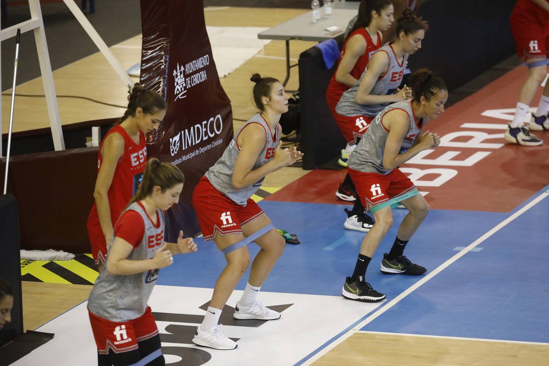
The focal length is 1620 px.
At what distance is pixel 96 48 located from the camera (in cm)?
2892

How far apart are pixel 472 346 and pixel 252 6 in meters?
27.1

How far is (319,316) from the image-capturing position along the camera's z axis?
10.4m

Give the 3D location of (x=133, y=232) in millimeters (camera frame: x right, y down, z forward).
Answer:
(-636, 224, 7309)

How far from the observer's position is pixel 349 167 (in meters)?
11.4

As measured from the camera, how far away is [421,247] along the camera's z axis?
502 inches

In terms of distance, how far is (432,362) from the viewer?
920cm

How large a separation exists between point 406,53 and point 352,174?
83.9 inches

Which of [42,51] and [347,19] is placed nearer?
[42,51]

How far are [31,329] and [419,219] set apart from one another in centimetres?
281

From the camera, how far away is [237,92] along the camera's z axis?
22797 mm

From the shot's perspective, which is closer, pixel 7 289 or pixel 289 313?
pixel 7 289

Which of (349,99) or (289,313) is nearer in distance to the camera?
(289,313)

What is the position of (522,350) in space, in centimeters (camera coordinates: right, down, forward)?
(143, 96, 936)

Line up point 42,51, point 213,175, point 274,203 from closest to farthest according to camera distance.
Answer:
point 213,175, point 42,51, point 274,203

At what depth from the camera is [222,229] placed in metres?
9.65

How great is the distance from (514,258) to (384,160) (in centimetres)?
202

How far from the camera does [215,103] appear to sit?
1382 centimetres

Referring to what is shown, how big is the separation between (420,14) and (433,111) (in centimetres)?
928

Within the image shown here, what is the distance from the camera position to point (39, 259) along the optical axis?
12602 mm

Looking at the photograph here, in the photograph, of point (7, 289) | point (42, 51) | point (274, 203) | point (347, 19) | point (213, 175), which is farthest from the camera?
point (347, 19)

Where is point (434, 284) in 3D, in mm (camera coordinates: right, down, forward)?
(1127, 710, 11406)

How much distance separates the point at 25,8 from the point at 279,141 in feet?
76.4
